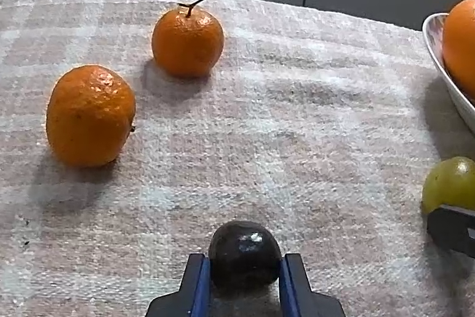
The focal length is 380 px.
For the small dark round fruit near [243, 261] to get to the green fruit near [458, 185], it must be dragged across the image to the right.
Considering only the image's vertical axis, the way the green fruit near [458, 185] lies from the small dark round fruit near [243, 261] is up.
